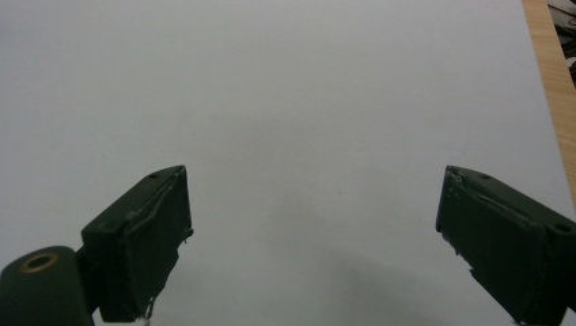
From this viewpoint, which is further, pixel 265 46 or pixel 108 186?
pixel 265 46

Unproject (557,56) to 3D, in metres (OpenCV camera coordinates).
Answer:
(0.237, -0.094, 0.256)

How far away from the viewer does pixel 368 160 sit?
0.166 m

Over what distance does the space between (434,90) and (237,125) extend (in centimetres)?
13.4

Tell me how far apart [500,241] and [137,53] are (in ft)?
0.785

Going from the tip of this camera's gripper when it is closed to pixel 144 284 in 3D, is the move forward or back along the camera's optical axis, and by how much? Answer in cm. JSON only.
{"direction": "back", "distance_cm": 4.3}

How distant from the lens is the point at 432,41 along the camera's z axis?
8.99 inches

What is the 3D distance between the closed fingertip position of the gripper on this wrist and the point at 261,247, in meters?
0.045

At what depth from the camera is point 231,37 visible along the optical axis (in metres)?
0.227

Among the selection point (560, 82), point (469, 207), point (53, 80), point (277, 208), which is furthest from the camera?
point (560, 82)

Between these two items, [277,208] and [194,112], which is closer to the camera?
[277,208]

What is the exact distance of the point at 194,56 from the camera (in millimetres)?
214

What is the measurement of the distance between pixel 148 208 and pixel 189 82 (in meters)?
0.147

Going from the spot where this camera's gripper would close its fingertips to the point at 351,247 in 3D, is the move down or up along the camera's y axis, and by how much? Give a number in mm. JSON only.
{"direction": "down", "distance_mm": 32}

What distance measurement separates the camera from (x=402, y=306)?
4.97 inches

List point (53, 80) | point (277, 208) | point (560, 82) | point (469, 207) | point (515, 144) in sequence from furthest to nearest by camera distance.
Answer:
point (560, 82), point (53, 80), point (515, 144), point (277, 208), point (469, 207)

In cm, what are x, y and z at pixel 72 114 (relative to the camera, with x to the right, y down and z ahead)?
(-13.4, -3.1, 18.3)

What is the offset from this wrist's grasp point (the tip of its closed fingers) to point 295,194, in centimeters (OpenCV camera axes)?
(-0.4, 0.8, 4.2)

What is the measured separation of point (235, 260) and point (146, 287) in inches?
2.66

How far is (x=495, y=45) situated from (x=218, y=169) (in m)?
0.232

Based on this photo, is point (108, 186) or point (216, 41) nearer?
point (108, 186)

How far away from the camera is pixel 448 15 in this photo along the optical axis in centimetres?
25.0

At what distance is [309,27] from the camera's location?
0.772ft

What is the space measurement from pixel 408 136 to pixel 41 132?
22.0 cm

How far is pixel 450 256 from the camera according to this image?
138 millimetres

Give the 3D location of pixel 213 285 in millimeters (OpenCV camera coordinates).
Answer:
(-32, 53, 128)

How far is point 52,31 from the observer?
232 millimetres
